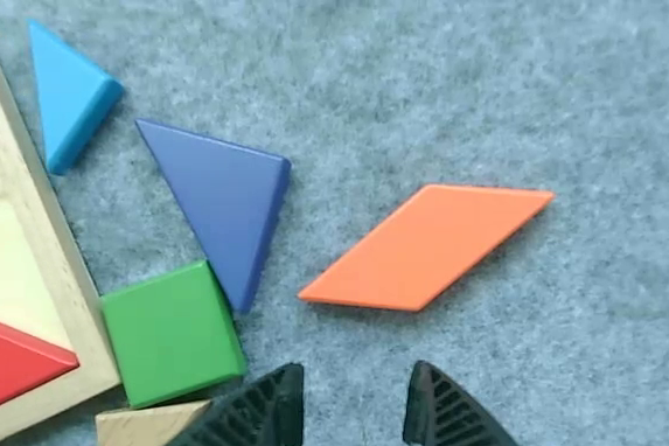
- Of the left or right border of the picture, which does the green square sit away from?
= right
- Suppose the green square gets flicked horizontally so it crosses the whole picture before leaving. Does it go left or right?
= right
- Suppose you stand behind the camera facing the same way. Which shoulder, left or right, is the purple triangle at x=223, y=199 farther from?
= right
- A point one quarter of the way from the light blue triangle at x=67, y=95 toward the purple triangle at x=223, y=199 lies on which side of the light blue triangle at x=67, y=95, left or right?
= right
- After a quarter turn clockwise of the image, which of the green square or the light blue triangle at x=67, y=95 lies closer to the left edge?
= the green square
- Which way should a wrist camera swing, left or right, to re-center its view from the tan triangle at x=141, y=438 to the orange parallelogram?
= right
